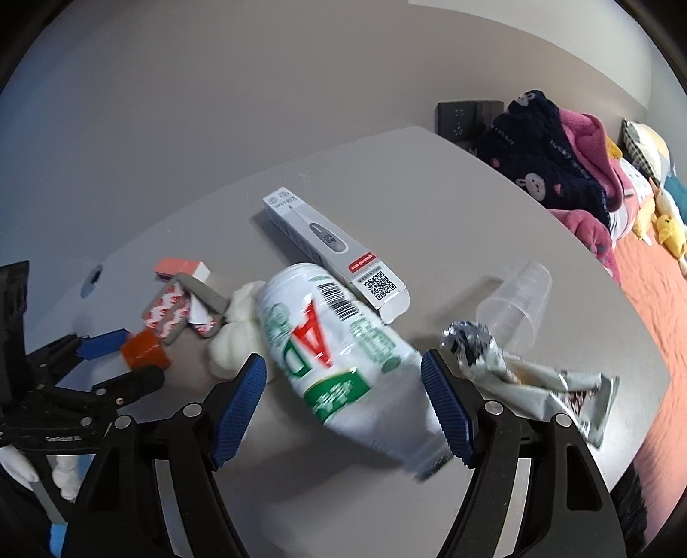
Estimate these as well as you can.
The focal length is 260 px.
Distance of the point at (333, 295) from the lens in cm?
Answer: Approx. 15.2 cm
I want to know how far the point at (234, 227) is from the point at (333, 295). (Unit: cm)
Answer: Approx. 17.3 cm
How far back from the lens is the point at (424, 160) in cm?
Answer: Approx. 28.8 cm
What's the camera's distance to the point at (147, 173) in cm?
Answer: Approx. 25.2 cm
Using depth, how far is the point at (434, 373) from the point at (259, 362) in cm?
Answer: Approx. 7.2 cm
